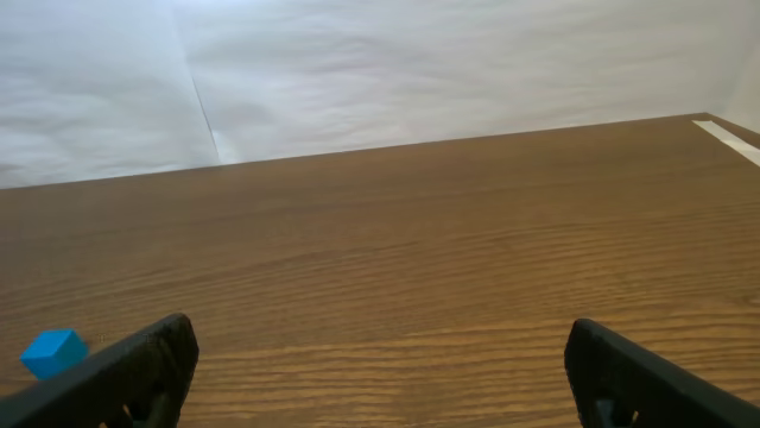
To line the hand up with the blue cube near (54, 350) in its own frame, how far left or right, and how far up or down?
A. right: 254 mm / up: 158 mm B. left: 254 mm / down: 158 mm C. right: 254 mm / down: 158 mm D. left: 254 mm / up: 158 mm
B
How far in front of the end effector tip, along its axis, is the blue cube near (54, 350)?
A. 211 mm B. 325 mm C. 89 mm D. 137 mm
D
